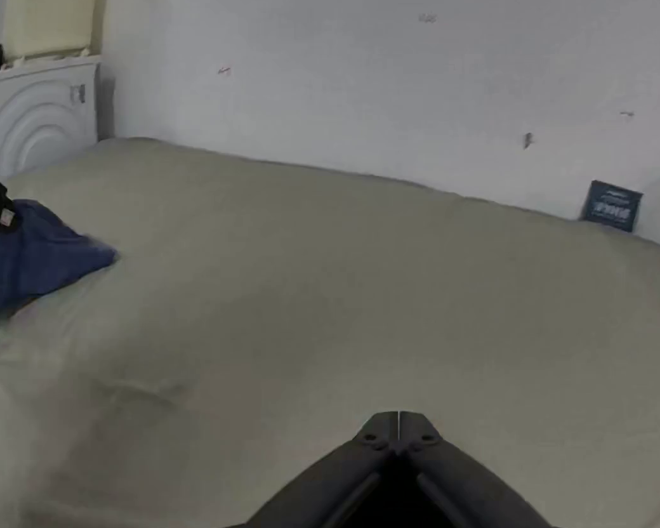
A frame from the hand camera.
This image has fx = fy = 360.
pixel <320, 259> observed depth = 53.7 cm.
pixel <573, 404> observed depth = 29.4 cm.
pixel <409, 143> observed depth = 97.6 cm.
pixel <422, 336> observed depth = 39.2 cm.
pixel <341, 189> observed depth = 85.5 cm.
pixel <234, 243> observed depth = 56.2 cm.
